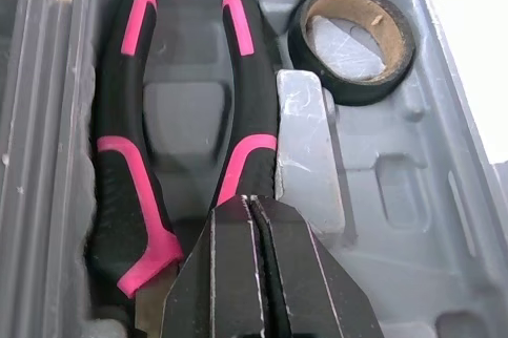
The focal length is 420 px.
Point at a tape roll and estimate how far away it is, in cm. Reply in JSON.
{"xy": [350, 94], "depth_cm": 13.1}
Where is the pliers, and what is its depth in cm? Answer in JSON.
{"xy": [115, 144], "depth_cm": 11.1}
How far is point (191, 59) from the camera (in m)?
0.14
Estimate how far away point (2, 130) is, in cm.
10.5
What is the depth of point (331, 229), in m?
0.11
